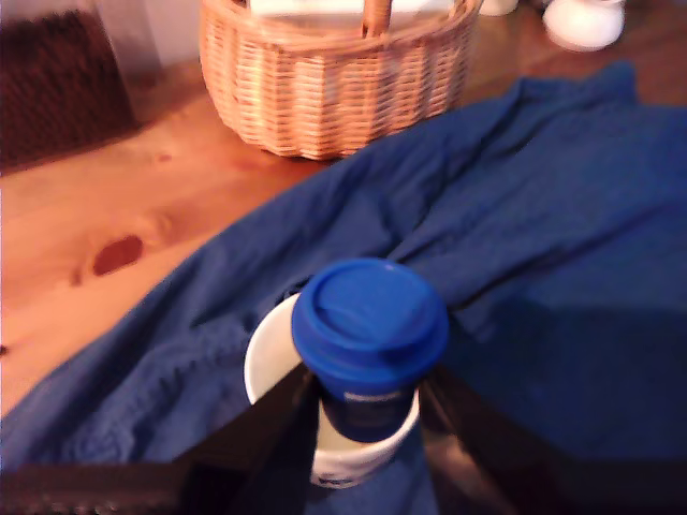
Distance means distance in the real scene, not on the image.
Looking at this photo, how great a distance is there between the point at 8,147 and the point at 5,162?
1.4cm

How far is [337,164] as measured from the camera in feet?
1.13

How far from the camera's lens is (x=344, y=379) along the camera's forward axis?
9.7 centimetres

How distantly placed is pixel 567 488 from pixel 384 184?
0.32 meters

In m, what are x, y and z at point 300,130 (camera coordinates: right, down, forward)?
(-0.035, -0.098, 0.360)

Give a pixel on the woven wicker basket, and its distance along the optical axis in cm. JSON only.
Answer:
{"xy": [333, 86], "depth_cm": 33.0}

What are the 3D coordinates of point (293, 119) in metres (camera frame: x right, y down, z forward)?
(-0.039, -0.104, 0.352)

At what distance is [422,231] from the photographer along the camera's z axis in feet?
1.05

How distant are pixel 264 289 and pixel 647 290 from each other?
0.26 m

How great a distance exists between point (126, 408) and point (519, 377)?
0.22m

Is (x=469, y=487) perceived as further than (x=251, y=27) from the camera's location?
No

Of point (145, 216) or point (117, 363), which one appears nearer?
point (117, 363)

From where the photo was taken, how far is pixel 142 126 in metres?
0.43

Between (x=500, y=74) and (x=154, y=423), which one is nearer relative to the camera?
(x=154, y=423)

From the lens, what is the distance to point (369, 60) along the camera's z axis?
320 millimetres

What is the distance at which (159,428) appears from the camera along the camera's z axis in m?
0.26

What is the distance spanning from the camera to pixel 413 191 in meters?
0.36

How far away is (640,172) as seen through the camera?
342mm
